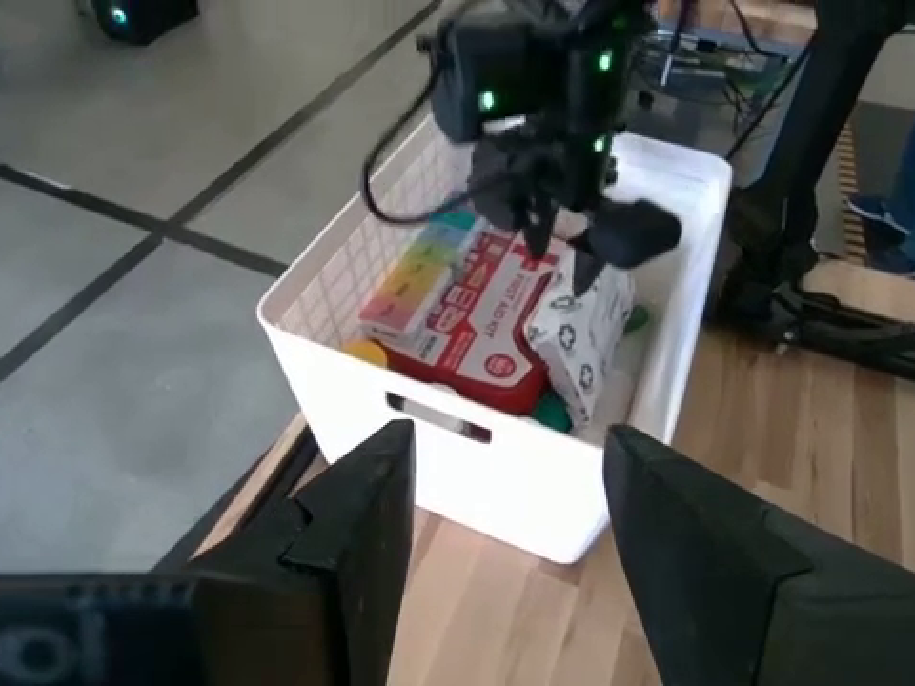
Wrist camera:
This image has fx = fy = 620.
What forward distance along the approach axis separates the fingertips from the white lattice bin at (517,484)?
299mm.
